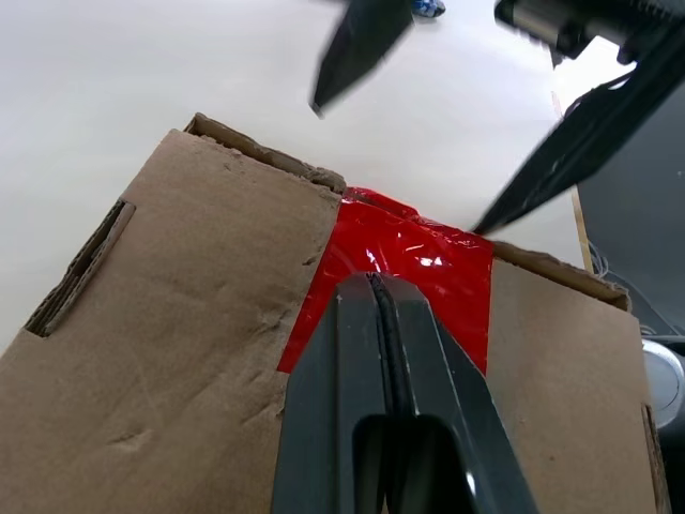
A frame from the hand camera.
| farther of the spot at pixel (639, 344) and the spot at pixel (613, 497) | the spot at pixel (639, 344) |
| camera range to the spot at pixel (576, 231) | 213 millimeters |
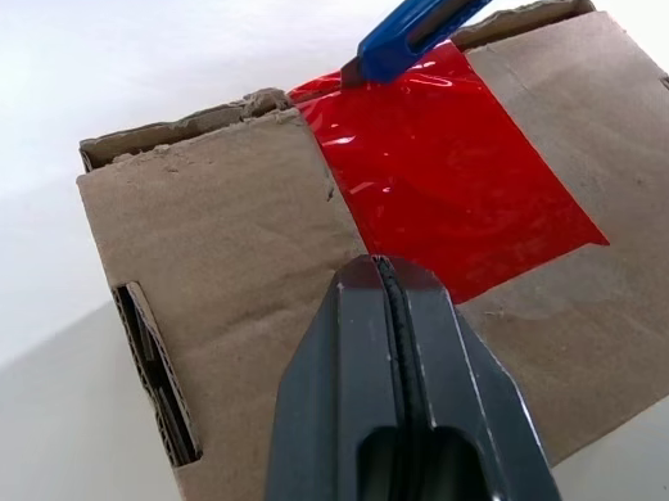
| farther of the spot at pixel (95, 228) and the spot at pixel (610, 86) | the spot at pixel (610, 86) |
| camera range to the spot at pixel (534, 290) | 111 millimeters |
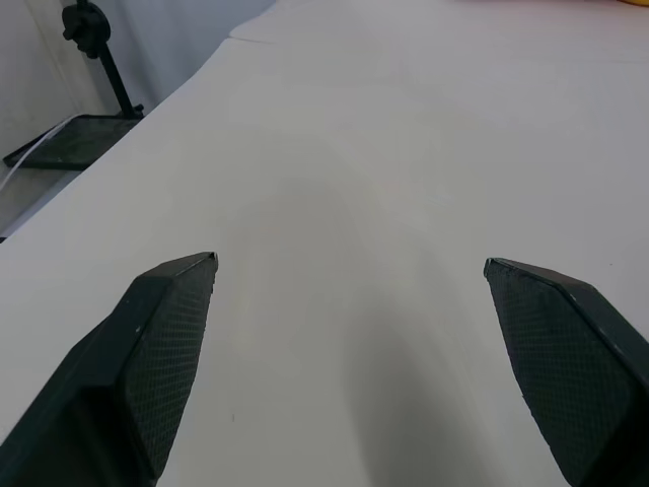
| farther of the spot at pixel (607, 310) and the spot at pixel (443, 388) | the spot at pixel (443, 388) |
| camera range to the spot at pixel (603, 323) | 64 millimeters |
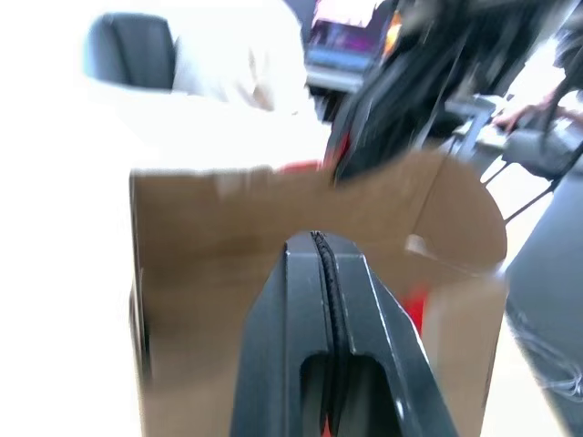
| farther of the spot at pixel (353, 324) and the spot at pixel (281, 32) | the spot at pixel (281, 32) |
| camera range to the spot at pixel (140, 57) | 901 millimeters |
